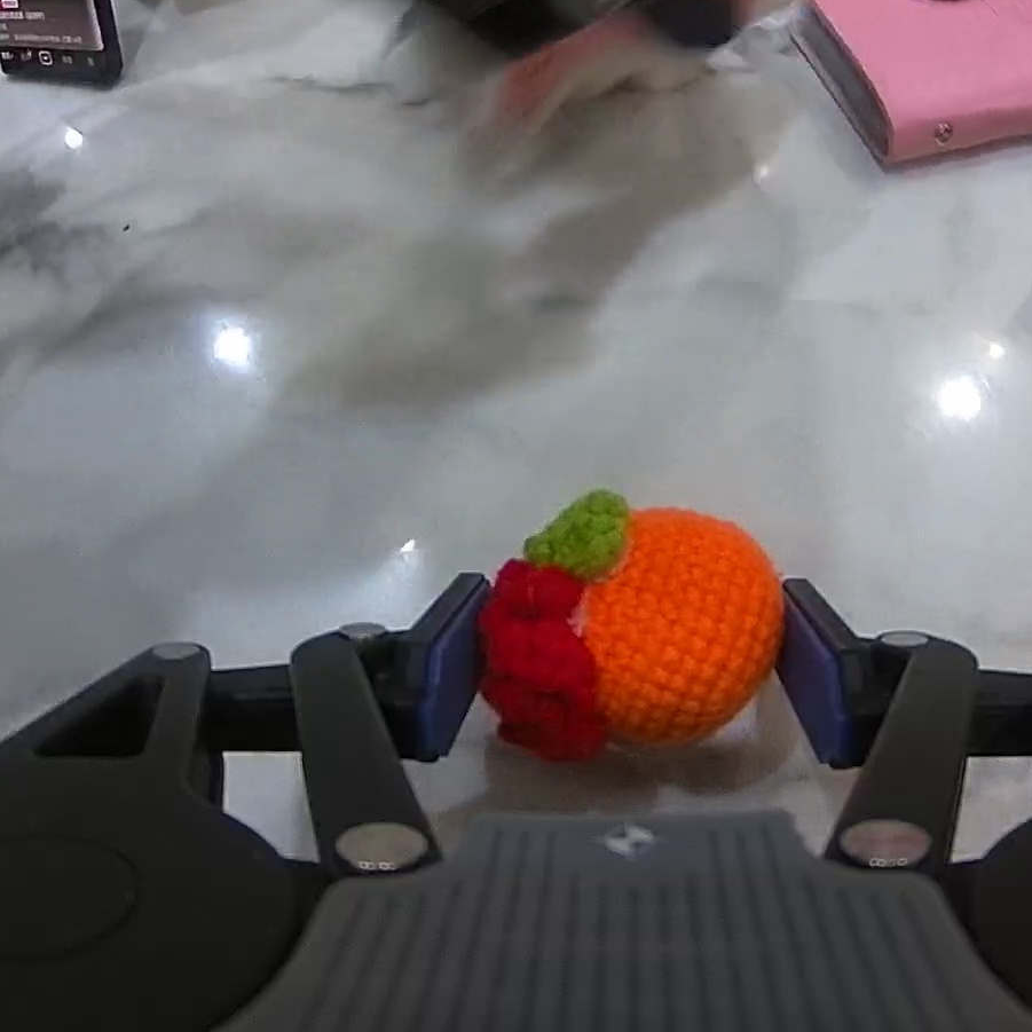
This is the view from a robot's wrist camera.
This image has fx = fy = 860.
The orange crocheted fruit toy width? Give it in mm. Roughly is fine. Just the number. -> 41
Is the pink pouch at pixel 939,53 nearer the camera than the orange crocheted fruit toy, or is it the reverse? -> orange crocheted fruit toy
